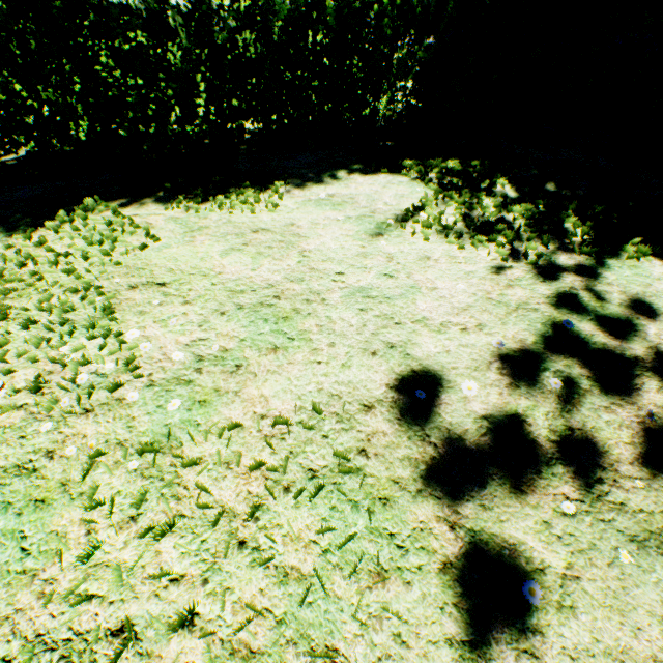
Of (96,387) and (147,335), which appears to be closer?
(96,387)

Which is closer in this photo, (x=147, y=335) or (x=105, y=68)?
(x=147, y=335)

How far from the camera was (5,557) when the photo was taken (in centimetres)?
154

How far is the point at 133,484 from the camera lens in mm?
1788

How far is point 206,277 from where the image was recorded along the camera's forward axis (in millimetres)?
3051

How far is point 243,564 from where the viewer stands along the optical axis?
1547 millimetres

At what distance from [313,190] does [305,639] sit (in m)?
4.54

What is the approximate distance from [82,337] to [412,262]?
287 centimetres

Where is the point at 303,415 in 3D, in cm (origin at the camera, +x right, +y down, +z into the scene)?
(-18, 53, 207)

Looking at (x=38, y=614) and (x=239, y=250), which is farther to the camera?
(x=239, y=250)

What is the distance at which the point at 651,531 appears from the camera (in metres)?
1.57

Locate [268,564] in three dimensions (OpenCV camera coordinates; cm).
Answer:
(-29, 109, 155)

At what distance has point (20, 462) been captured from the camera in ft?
6.06

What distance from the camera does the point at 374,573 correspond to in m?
1.51

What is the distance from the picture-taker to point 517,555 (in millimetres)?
1530

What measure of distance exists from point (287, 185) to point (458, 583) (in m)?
4.66

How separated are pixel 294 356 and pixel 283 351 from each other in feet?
0.33

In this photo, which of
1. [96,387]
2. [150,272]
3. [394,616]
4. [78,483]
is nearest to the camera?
[394,616]

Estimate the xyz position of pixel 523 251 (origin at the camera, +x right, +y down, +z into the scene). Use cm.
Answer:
(196, -82, 338)

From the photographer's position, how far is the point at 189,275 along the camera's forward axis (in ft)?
10.1

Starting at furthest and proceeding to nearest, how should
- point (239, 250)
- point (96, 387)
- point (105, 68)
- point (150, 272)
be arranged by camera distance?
1. point (105, 68)
2. point (239, 250)
3. point (150, 272)
4. point (96, 387)

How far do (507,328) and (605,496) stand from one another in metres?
1.21

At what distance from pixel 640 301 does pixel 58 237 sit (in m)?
5.69
